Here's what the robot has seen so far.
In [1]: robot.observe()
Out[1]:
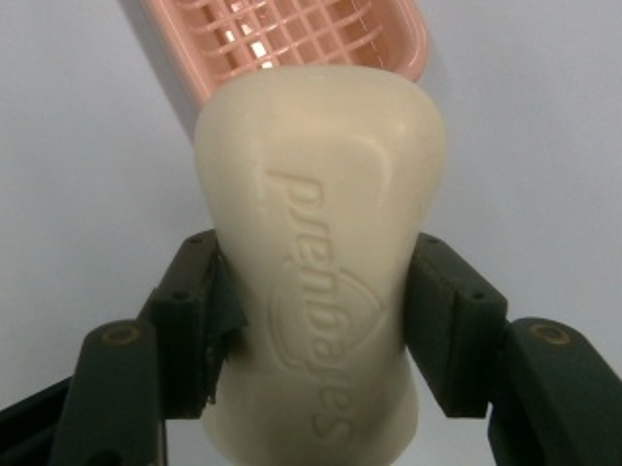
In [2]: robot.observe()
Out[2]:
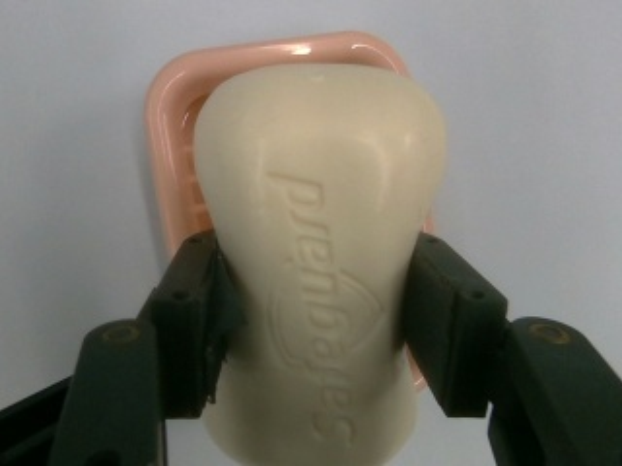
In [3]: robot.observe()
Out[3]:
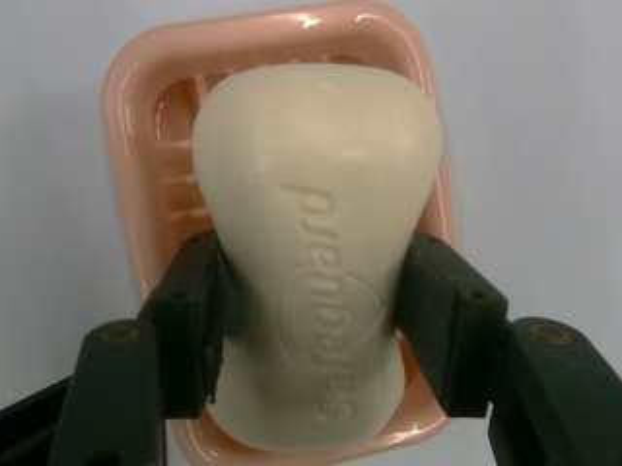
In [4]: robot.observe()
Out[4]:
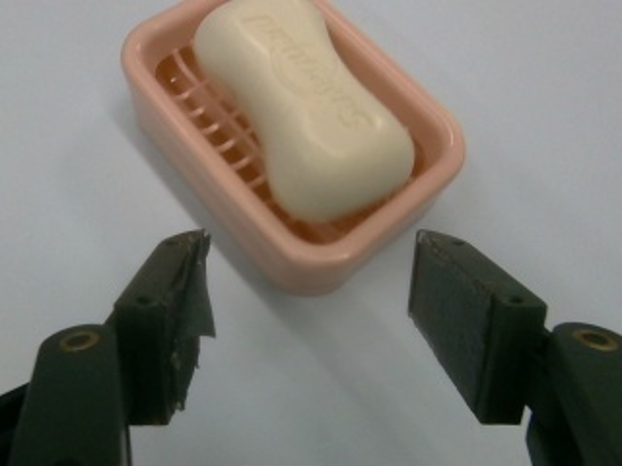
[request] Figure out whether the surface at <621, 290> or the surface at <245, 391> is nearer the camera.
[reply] surface at <245, 391>
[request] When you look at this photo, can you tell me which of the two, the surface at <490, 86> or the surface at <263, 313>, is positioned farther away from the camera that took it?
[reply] surface at <490, 86>
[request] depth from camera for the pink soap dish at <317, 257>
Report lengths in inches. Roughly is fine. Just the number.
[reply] 5
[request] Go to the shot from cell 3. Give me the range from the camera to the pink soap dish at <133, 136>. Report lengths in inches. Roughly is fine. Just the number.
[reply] 4
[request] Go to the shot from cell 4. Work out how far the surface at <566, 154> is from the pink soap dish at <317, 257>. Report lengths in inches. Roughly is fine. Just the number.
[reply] 5
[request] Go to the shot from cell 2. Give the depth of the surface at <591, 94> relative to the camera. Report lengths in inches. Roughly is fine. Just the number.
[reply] 8
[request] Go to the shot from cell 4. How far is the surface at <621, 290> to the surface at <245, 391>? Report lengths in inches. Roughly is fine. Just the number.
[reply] 6
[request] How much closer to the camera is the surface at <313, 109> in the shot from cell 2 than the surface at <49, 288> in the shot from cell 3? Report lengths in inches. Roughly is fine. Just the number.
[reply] 2
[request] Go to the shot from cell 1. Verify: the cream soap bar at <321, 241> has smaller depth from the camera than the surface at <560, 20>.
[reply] yes
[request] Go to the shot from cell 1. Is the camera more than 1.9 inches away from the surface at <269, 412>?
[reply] yes
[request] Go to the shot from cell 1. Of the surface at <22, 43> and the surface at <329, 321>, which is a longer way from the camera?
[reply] surface at <22, 43>
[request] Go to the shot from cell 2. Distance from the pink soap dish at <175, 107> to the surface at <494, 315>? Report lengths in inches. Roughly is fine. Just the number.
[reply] 4
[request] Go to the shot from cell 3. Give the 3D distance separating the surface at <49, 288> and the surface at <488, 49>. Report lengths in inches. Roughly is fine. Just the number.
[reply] 7
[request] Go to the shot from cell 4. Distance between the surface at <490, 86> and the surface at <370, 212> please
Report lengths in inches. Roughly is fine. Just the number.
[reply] 4
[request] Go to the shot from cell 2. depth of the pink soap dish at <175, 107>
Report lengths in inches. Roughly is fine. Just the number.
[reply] 5
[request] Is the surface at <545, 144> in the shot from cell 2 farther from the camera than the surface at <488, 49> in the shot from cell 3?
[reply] yes
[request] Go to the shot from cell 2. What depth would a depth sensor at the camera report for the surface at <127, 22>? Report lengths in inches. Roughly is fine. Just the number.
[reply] 6
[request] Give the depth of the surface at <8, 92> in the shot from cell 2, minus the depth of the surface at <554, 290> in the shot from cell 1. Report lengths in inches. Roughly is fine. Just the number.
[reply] -3
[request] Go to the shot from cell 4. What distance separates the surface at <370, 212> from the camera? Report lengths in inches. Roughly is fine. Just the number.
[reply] 6
